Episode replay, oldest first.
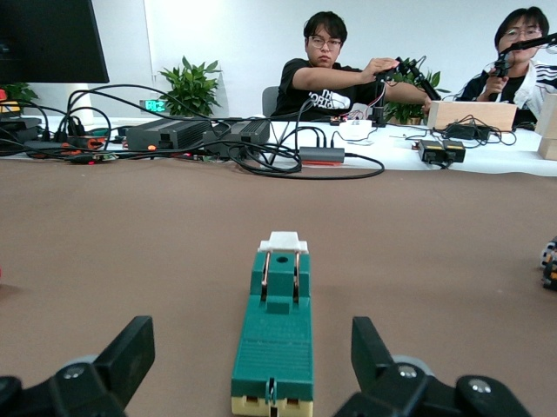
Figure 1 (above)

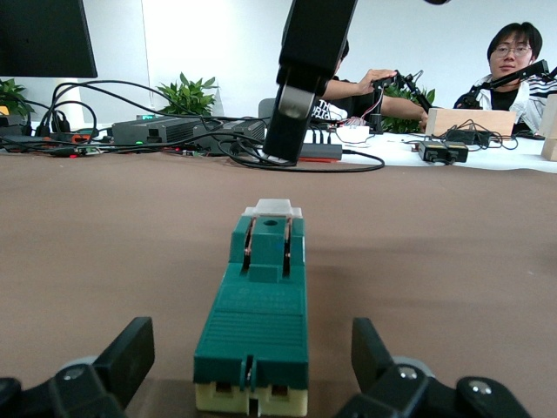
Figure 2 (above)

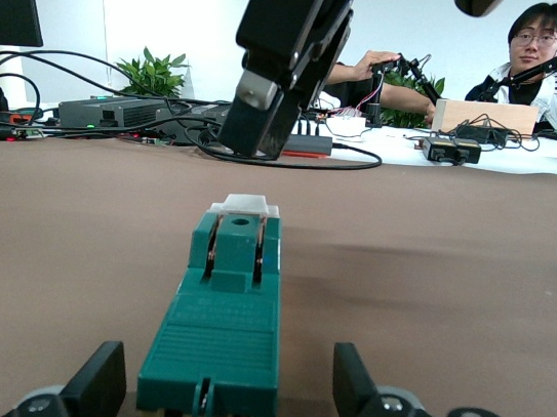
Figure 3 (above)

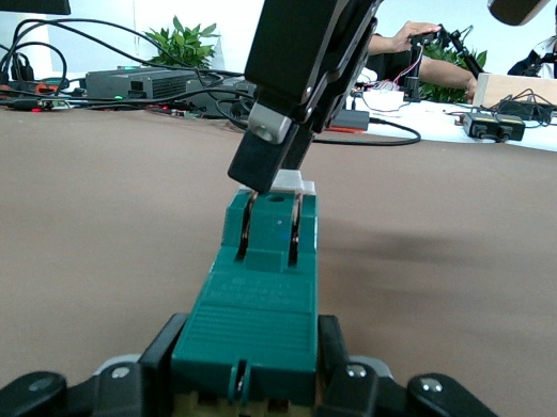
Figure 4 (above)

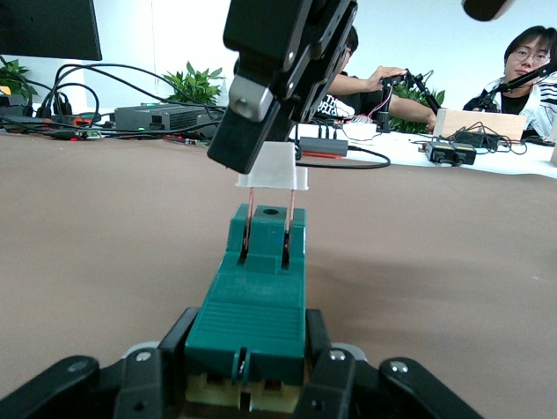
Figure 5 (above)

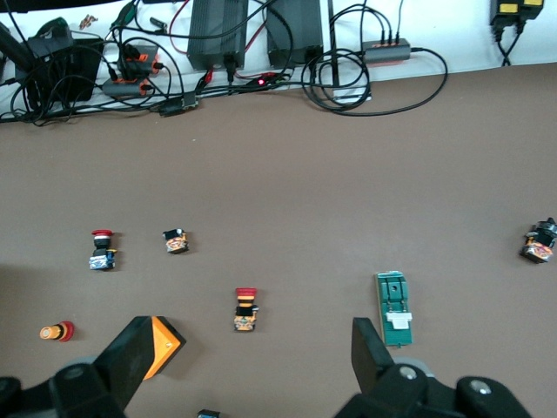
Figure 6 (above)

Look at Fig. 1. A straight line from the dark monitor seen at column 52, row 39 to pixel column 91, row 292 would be 738 mm long.
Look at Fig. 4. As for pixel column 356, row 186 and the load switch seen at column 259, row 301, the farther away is pixel column 356, row 186.
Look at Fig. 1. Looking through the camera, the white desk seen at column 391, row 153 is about 833 mm away.
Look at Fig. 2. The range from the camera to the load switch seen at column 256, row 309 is 151 mm.
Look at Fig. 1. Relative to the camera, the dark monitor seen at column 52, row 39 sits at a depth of 750 mm.
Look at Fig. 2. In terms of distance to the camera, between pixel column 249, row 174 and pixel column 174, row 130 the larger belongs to pixel column 174, row 130.
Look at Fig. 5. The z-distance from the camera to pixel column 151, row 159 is 518 mm.
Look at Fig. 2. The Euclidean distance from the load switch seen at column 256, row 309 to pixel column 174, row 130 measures 657 mm.
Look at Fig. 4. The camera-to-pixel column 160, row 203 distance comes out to 314 mm.
